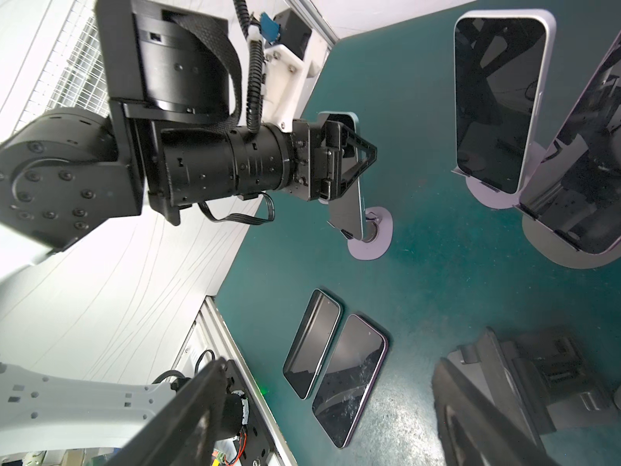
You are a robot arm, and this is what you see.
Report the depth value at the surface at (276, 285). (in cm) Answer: That's 54 cm.
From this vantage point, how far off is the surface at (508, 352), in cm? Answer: Maybe 16 cm.
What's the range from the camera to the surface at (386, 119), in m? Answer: Looks like 0.46 m.
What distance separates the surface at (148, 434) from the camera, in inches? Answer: Depth: 3 in.
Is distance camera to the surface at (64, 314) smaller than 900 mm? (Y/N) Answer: Y
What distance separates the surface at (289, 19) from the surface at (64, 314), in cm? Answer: Estimated: 69 cm.
